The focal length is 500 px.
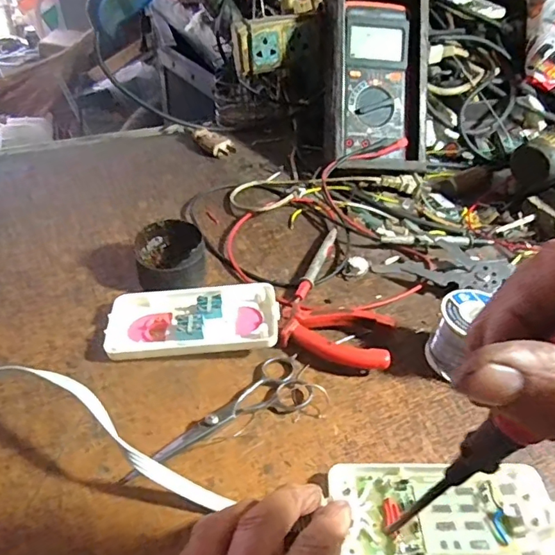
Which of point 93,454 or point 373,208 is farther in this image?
point 373,208

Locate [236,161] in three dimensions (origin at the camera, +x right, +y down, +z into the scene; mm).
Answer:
(-49, -138, 600)

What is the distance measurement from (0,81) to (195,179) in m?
1.902

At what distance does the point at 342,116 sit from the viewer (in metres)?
0.550

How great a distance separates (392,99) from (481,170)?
0.130 m

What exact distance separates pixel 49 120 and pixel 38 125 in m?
0.052

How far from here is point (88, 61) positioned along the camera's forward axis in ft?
6.066

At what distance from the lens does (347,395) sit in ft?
1.168

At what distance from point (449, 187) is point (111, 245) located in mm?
365

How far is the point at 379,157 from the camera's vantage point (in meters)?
0.560

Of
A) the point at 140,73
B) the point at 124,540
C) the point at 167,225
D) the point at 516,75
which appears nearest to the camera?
the point at 124,540

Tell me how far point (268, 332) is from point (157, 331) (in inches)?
3.40

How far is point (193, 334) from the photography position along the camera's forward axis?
1.205ft

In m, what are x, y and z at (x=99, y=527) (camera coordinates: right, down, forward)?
(-0.099, 0.138, 0.278)

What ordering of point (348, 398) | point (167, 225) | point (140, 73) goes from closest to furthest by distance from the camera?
point (348, 398) → point (167, 225) → point (140, 73)

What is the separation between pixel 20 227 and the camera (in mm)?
478

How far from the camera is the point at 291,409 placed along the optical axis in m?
0.346

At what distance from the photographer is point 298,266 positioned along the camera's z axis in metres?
0.463

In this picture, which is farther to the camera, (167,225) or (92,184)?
(92,184)

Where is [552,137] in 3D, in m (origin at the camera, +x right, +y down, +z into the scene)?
(0.270, -0.138, 0.495)

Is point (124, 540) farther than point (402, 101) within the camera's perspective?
No

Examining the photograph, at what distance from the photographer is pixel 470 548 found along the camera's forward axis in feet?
0.892

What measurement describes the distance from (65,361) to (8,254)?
0.473 feet
